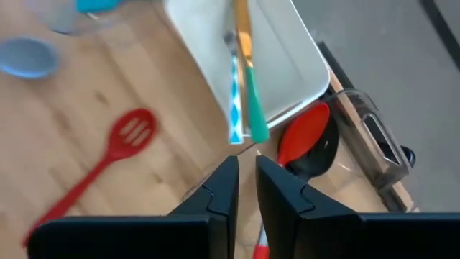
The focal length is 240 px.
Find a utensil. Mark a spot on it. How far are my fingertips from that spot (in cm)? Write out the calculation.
Where the fingertips would meet: pixel (251, 168), depth ≈ 10.9 cm
Utensil: pixel (133, 132), depth ≈ 34.4 cm
Ahead = object depth - fingertip depth = 34.4 - 10.9 = 23.5 cm
Right of the fingertips ≈ -15.0 cm
Down from the fingertips ≈ -1.3 cm
Total distance = sqrt(ahead^2 + right^2 + down^2) = sqrt(23.5^2 + (-15.0)^2 + (-1.3)^2) = 27.9 cm
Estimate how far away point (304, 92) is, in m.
0.329
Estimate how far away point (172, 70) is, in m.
0.352
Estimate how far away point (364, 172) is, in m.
0.374
